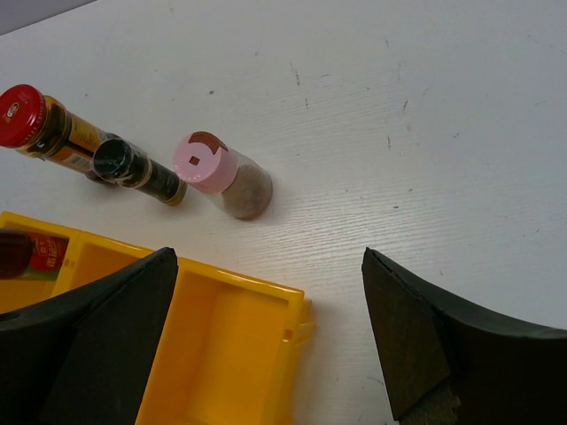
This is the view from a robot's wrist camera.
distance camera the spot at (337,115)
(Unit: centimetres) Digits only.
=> 38.0
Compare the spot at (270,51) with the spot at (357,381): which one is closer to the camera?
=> spot at (357,381)
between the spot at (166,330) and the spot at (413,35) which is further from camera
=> spot at (413,35)
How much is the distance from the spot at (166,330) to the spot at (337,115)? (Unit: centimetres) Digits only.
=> 27.6
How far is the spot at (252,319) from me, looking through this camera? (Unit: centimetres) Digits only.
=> 35.6
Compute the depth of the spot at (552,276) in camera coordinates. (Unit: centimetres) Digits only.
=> 28.9
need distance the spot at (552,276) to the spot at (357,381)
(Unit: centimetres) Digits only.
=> 19.0
